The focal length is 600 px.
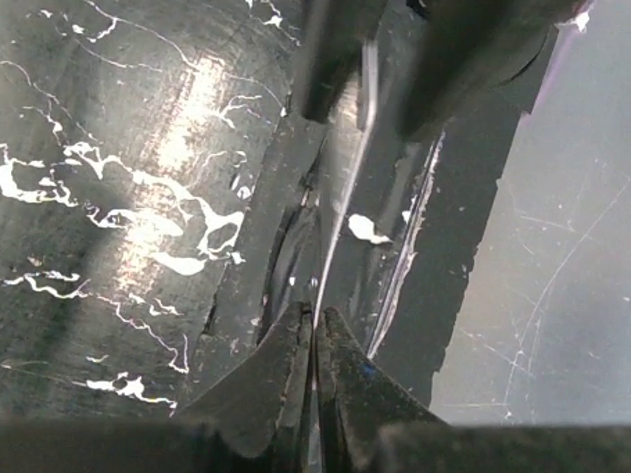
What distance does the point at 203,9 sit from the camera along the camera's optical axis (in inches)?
11.47

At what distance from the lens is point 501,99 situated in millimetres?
384

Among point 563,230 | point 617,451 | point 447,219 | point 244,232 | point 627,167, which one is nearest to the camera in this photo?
point 617,451

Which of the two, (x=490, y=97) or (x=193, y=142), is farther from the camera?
(x=490, y=97)

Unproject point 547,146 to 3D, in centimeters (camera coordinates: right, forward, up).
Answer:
(15.8, 40.6, 6.1)

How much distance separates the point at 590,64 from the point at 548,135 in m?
0.066

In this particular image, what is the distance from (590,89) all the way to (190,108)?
0.951 ft

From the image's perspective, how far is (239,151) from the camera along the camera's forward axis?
304 mm

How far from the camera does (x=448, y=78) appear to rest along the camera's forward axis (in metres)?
0.104

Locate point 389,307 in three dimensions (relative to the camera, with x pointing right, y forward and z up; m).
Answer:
(0.043, 0.353, -0.042)

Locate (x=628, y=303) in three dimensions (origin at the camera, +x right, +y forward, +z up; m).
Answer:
(0.242, 0.457, -0.051)

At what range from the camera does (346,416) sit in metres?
0.077

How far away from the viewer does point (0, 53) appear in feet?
0.829

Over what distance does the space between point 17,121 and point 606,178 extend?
15.19 inches

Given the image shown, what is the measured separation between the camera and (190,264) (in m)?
0.296

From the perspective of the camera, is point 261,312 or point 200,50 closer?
point 200,50

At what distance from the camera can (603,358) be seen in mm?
447

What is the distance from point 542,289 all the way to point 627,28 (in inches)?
8.07

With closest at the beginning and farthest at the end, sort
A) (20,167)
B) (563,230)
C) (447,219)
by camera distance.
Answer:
(20,167) < (447,219) < (563,230)

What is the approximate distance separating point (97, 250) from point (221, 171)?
0.070 meters

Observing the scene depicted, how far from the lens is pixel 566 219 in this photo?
419 mm

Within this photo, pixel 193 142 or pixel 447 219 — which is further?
pixel 447 219

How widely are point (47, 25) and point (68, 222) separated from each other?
8.6 centimetres
